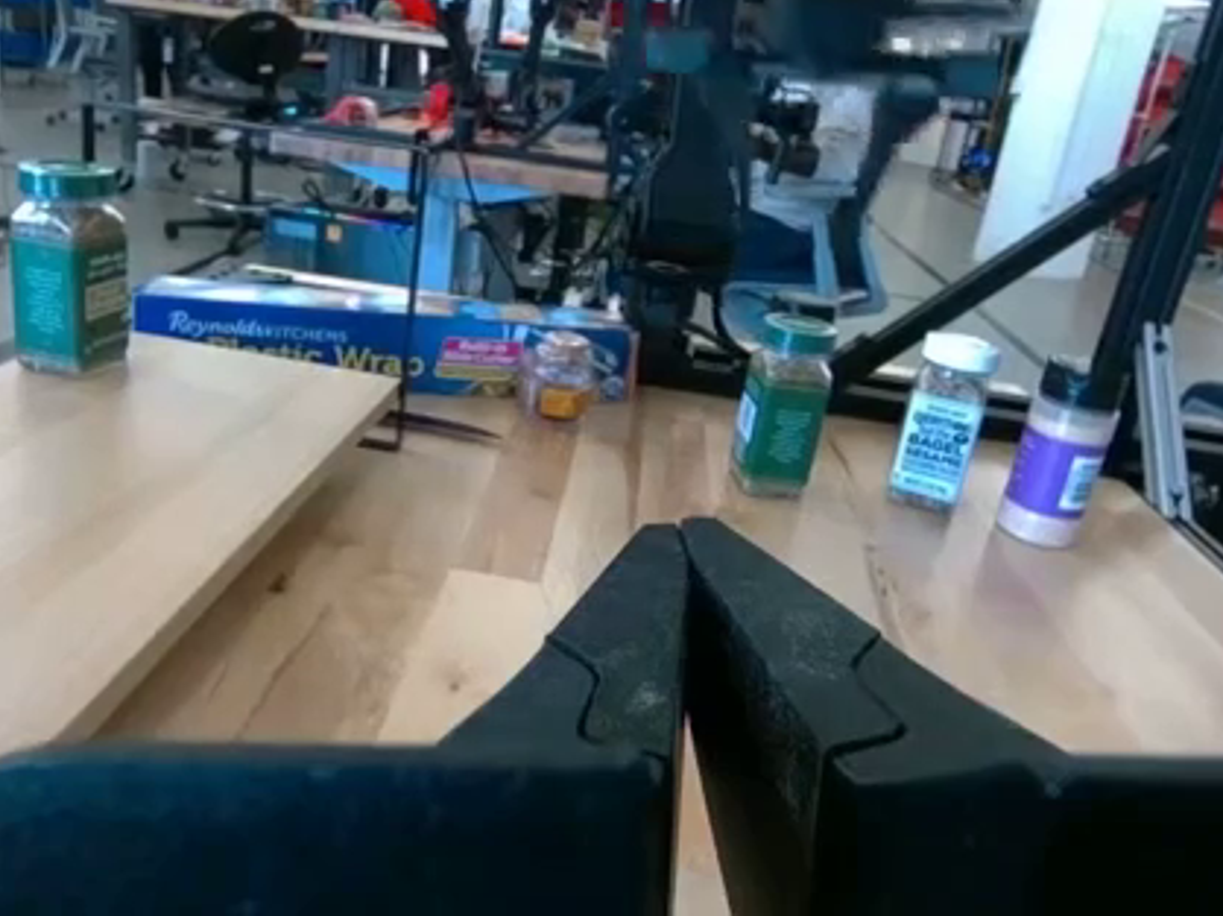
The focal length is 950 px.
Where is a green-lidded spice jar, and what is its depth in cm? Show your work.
Position in the image: (65, 223)
Edges: (68, 162), (68, 373)
Size in pixels = 373 - 162 = 211 px
Actual size ≈ 10.8 cm
Distance from the camera = focal length * actual size / size in pixels = 950 * 10.8 / 211 = 48.6 cm
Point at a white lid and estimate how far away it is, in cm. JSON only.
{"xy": [958, 349], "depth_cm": 57.9}
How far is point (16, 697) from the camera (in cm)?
27.5
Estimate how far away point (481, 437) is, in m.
0.613
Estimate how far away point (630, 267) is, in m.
0.739
